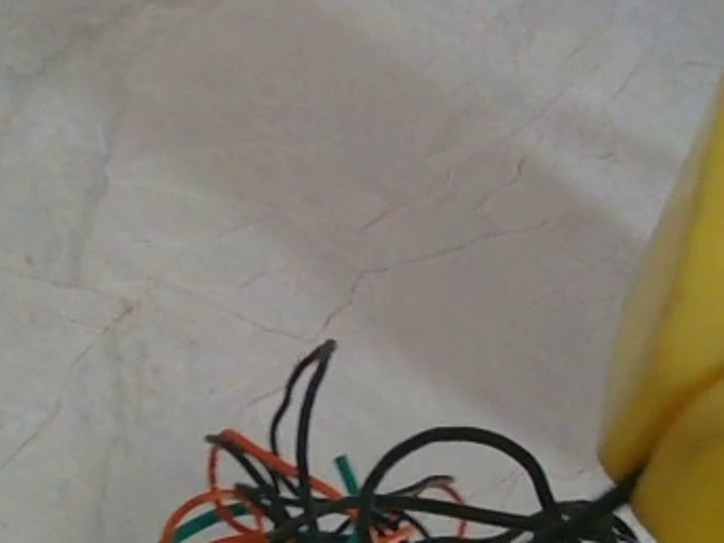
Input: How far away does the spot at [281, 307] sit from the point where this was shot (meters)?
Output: I'd say 0.264 meters.
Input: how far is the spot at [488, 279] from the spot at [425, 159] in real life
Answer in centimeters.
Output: Approximately 5.1 centimeters.
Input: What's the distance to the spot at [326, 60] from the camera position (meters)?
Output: About 0.317 meters from the camera.
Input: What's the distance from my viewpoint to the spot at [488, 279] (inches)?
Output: Somewhere near 12.1 inches.
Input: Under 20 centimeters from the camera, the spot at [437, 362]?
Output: No.
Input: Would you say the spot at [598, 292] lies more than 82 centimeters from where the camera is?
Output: No.
